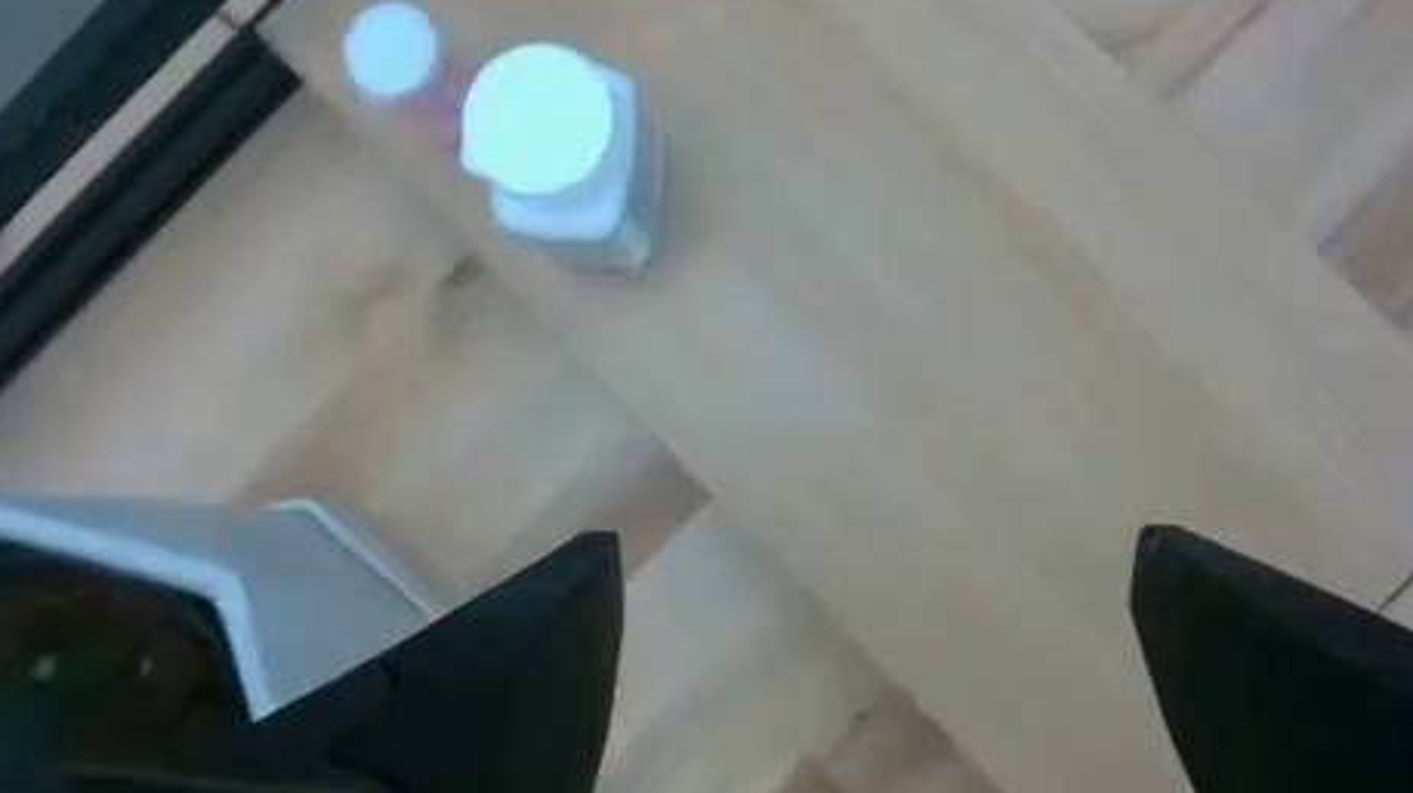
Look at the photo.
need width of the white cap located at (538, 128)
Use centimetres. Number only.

3.8

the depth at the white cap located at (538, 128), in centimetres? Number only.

25.3

